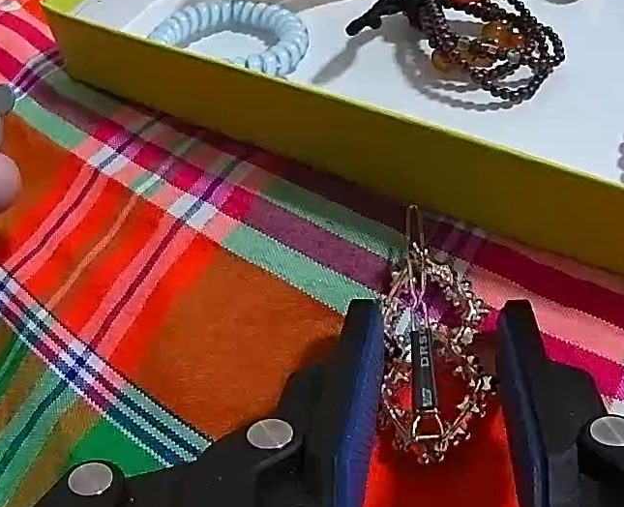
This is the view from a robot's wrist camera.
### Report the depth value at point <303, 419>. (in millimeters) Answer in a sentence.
In this image, the depth of point <303, 419> is roughly 89 millimeters.

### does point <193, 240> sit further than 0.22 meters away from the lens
no

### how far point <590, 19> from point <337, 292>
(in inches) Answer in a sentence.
The actual distance between point <590, 19> and point <337, 292> is close to 5.3 inches.

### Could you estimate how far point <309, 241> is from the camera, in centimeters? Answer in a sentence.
Point <309, 241> is at a depth of 14.8 centimeters.

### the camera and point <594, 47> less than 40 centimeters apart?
yes

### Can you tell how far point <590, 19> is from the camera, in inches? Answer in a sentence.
Seen from the camera, point <590, 19> lies at a depth of 7.1 inches.

